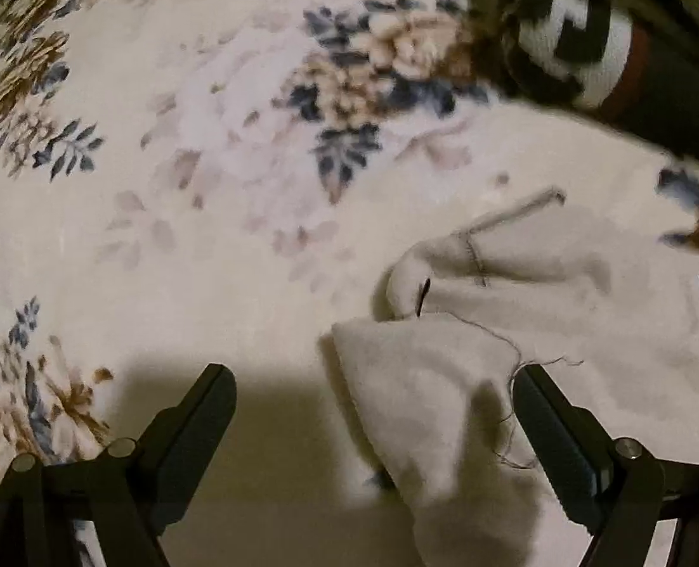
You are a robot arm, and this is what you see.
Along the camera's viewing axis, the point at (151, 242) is 17.9 cm out.
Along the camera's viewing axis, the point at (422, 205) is 17.0 cm out.
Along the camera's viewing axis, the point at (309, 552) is 12.8 cm out.
